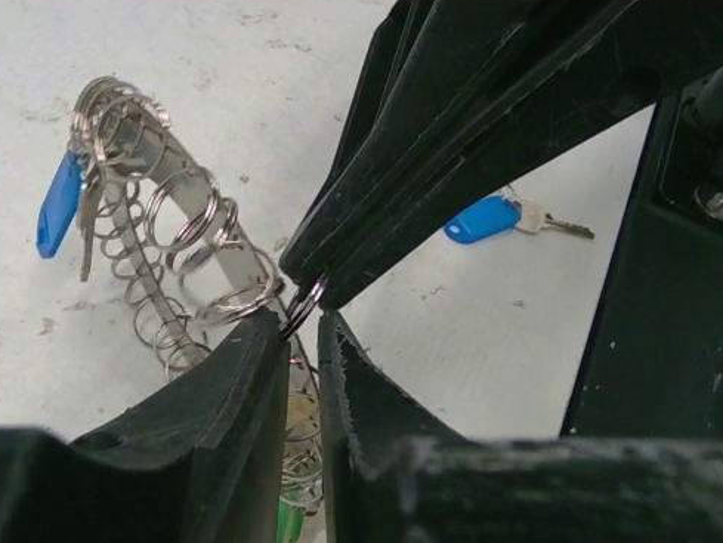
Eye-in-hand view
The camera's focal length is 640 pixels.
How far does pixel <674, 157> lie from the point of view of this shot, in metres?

0.424 metres.

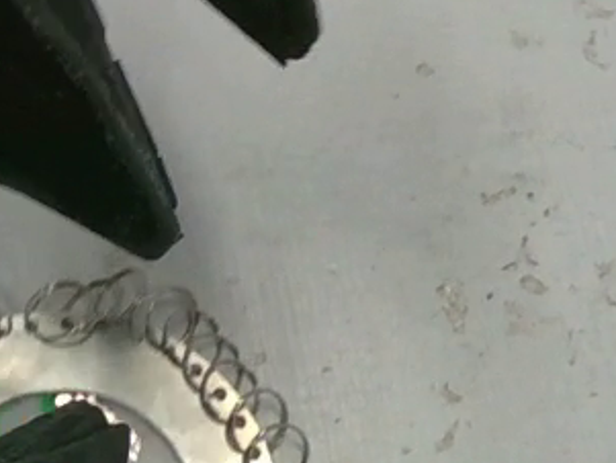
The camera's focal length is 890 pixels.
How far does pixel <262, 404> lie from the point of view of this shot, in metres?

0.305 metres.

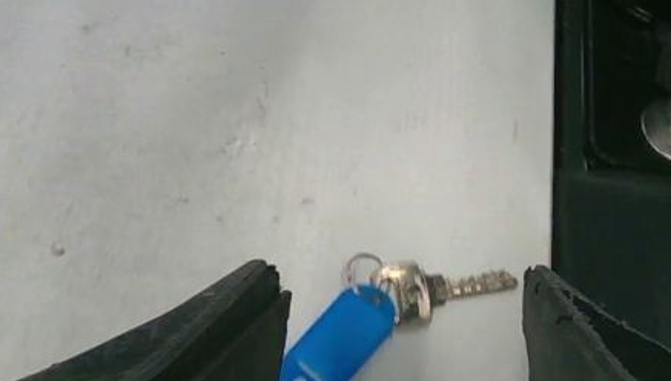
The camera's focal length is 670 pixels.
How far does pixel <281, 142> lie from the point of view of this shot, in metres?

0.265 metres.

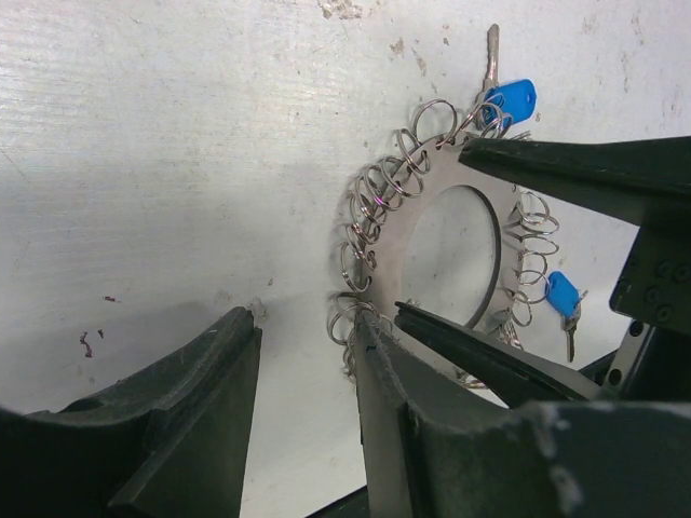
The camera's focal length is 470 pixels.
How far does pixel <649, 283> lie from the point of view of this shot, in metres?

0.171 metres.

